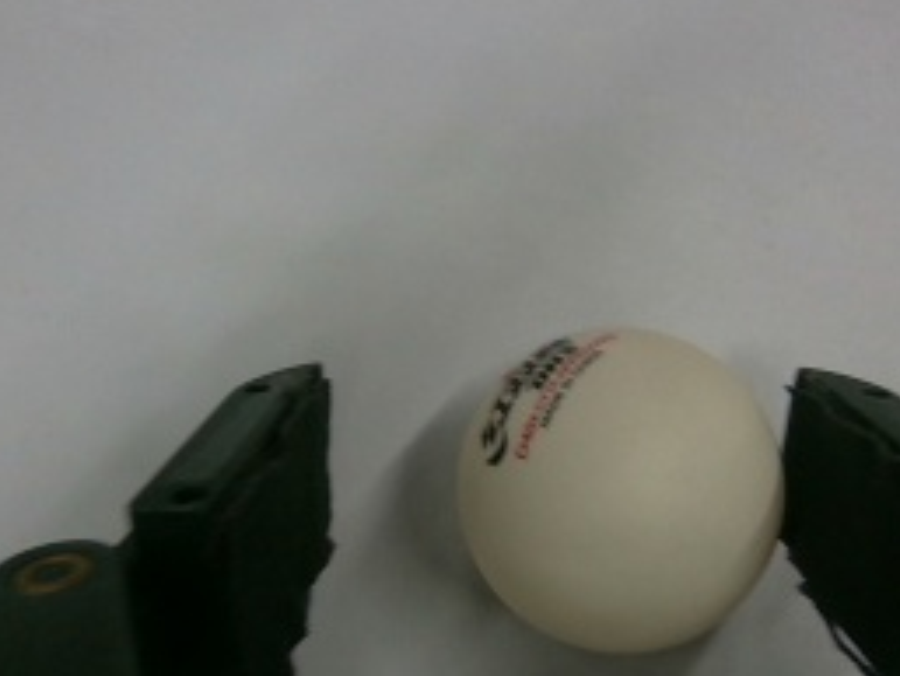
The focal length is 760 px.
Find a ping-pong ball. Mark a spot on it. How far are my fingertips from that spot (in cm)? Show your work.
Where the fingertips would meet: pixel (551, 446), depth: about 11.4 cm
Ping-pong ball: pixel (618, 474), depth: about 8.1 cm
Forward = object depth - fingertip depth = 8.1 - 11.4 = -3.3 cm
Right of the fingertips: about 0.4 cm
Down from the fingertips: about 0.1 cm
Distance = sqrt(forward^2 + right^2 + down^2) = sqrt((-3.3)^2 + 0.4^2 + 0.1^2) = 3.3 cm
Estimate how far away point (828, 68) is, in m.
0.137
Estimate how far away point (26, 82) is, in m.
0.141
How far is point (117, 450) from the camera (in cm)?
12.1
